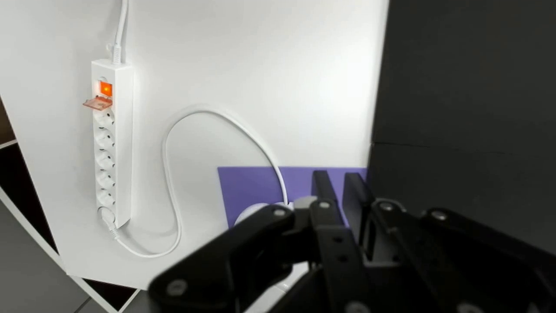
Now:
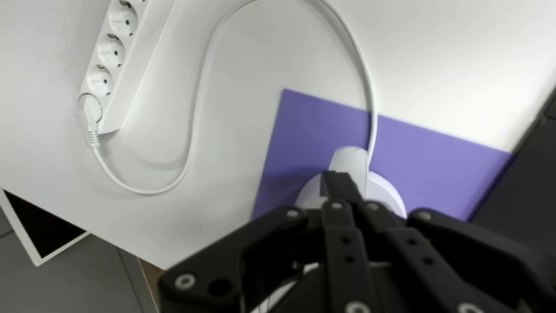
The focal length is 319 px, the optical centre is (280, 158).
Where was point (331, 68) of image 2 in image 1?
[239, 147]
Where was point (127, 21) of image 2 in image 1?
[108, 157]
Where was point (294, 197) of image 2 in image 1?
hidden
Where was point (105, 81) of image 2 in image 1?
[109, 194]
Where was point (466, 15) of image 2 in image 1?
[301, 97]
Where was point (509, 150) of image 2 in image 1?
[365, 166]
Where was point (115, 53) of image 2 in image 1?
[109, 176]
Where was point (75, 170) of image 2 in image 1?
[113, 251]
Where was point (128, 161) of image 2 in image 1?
[143, 236]
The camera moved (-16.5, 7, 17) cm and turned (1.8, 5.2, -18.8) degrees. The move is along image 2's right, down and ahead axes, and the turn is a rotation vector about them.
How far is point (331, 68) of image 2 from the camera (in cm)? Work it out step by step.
Same point in image 1: (239, 147)
Lens distortion: small
Corrected for the turn = (239, 147) rotated by (-1.8, -5.2, 18.8) degrees = (214, 139)
Shift in x = 214 − 331 = -117 px
Pixels from centre = 214 − 280 = -66 px
Depth = (focal length × move right − pixels from centre × move ahead) / shift = (319 × (-16.5) − (-66) × 17) / (-117) = (-5263.5 − (-1122)) / (-117) = -4141.5 / (-117) = 35.4 cm
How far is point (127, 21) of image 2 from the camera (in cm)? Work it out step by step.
Same point in image 1: (108, 157)
Lens distortion: small
Corrected for the turn = (108, 157) rotated by (-1.8, -5.2, 18.8) degrees = (78, 104)
Shift in y = 104 − 21 = 83 px
Pixels from centre = 104 − 158 = -54 px
Depth = (focal length × move down − pixels from centre × move ahead) / shift = (319 × 7 − (-54) × 17) / 83 = (2233 − (-918)) / 83 = 3151 / 83 = 38.0 cm
